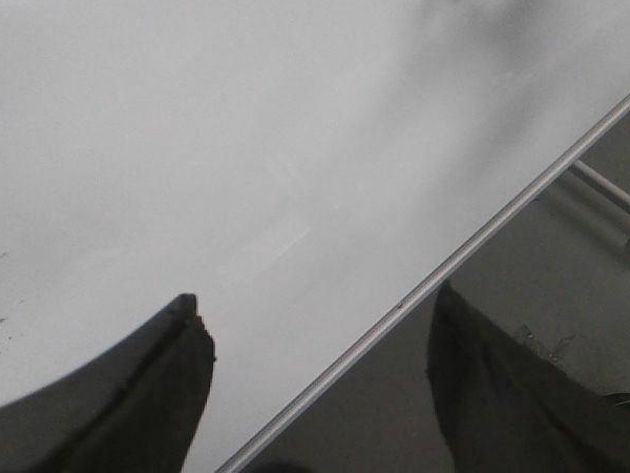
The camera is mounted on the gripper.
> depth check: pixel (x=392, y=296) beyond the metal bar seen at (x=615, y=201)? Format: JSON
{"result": false}
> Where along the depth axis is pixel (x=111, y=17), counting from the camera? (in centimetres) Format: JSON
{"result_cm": 27.8}
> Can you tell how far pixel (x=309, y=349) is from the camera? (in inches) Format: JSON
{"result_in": 17.2}
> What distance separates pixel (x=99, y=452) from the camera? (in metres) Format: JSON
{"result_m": 0.068}
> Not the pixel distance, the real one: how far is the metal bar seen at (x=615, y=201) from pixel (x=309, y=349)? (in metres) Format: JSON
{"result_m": 1.095}
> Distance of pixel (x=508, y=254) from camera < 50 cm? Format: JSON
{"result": false}
